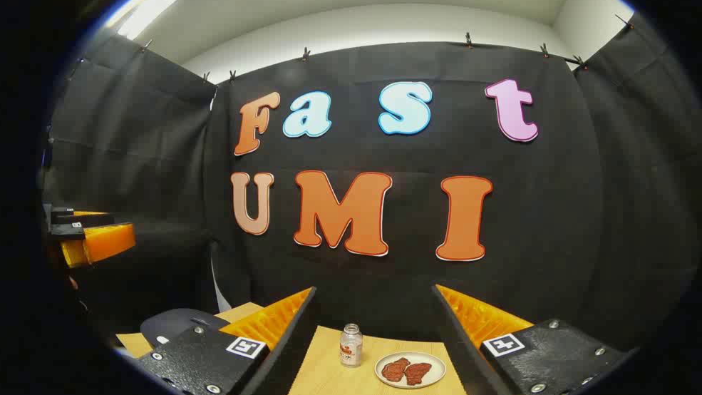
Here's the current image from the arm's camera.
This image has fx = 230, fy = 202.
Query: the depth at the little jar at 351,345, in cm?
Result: 50.3cm or so.
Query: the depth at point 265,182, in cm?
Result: 93.4cm or so.
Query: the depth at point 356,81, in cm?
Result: 81.0cm or so.
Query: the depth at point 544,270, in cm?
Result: 54.5cm or so.
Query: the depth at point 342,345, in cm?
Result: 51.2cm or so.
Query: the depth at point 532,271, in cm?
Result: 56.5cm or so.
